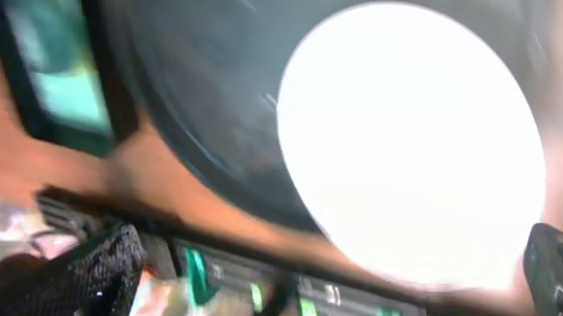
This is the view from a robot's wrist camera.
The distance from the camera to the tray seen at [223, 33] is 327 mm.
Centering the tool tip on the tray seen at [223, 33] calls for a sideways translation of 89 mm left.
